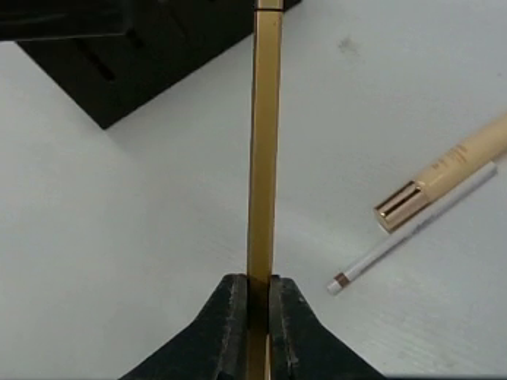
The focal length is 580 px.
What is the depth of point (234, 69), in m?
0.441
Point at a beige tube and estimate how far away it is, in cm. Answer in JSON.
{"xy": [498, 136], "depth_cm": 34.4}
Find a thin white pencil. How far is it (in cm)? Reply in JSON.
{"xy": [488, 170], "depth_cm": 34.6}
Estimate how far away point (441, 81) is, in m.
0.385
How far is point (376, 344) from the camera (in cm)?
32.8
